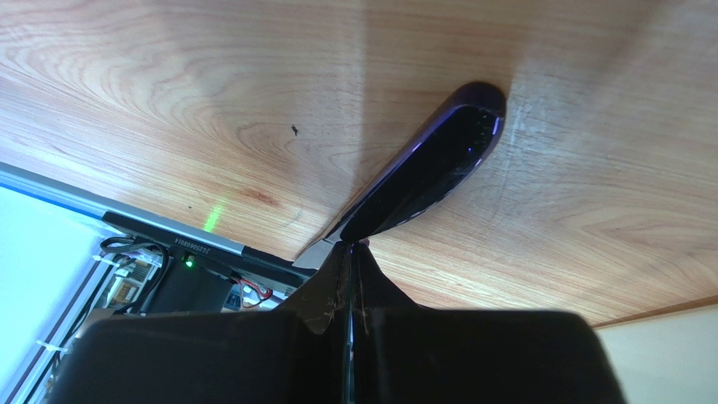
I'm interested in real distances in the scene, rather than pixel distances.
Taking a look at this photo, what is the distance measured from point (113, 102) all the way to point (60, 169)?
17.5 cm

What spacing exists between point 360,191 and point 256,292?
276 millimetres

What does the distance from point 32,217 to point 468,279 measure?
60.7cm

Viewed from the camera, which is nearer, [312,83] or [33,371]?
[312,83]

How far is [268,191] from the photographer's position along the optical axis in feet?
0.48

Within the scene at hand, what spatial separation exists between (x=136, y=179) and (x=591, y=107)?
0.21 meters

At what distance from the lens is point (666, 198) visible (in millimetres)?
71

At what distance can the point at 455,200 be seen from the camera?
101mm

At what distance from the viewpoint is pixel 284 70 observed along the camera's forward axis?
0.07m

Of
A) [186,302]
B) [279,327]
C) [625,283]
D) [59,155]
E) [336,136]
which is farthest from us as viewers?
[186,302]

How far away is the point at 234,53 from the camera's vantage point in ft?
0.25

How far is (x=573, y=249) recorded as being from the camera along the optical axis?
10.4 cm

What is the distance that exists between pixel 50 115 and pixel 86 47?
8.1 centimetres

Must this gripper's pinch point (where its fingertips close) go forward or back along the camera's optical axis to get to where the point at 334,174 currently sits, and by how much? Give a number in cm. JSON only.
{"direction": "back", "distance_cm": 3.8}

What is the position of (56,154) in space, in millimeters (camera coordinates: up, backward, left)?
(27, -209, 174)

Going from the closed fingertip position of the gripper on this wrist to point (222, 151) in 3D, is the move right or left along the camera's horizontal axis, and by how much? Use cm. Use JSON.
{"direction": "left", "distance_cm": 4.5}

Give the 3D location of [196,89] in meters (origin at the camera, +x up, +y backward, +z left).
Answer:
(0.029, -0.094, 0.041)

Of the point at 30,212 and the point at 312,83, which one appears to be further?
the point at 30,212

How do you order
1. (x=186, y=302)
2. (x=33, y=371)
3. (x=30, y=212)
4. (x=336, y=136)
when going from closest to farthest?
1. (x=336, y=136)
2. (x=186, y=302)
3. (x=30, y=212)
4. (x=33, y=371)

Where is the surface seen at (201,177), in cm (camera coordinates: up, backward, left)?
(1.0, -15.7, 6.7)

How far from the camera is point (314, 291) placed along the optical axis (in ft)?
0.29

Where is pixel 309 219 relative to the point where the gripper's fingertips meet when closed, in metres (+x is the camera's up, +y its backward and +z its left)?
(0.009, -0.010, 0.019)

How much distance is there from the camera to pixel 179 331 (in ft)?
0.11

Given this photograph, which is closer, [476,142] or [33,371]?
[476,142]

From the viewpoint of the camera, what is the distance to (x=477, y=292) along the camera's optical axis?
0.17 m

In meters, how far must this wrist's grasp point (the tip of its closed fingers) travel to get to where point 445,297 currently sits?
0.09

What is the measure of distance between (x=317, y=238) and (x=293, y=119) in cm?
10.3
